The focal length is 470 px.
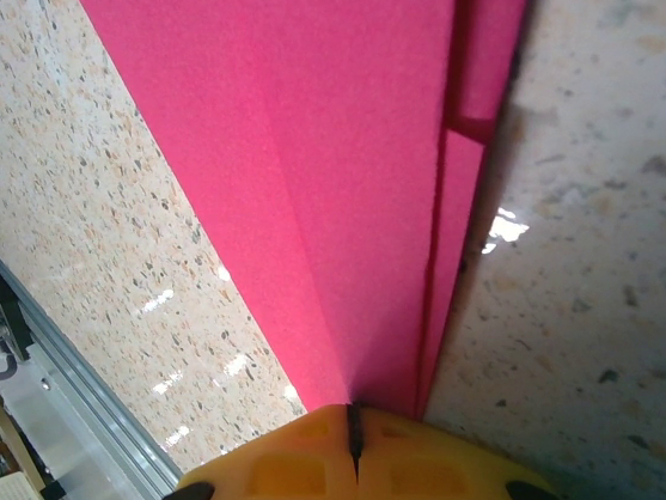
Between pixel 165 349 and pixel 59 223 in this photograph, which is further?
pixel 59 223

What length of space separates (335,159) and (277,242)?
25 mm

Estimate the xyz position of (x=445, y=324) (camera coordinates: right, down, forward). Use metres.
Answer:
(0.016, 0.011, 0.068)

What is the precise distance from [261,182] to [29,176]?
0.156m

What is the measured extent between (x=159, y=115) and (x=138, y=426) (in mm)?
190

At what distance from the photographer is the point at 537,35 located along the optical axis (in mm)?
46

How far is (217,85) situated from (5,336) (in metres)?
0.376

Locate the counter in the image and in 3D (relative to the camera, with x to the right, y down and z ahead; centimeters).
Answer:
(616,205), at (2.9, -0.5, 4.6)

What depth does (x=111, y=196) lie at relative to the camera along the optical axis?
138 mm

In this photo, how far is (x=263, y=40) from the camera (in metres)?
0.063

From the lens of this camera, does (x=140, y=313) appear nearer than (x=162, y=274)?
No

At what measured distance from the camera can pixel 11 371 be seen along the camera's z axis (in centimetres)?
41.7

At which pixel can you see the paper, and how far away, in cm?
(328, 145), 6.3 cm

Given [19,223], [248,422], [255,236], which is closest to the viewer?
[255,236]

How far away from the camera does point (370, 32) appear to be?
0.052m

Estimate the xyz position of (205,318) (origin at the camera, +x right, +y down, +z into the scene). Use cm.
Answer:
(-3.4, 1.8, 12.7)

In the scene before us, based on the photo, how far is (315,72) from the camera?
0.059 metres

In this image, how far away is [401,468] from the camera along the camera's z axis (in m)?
0.068

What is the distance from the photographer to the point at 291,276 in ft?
0.278
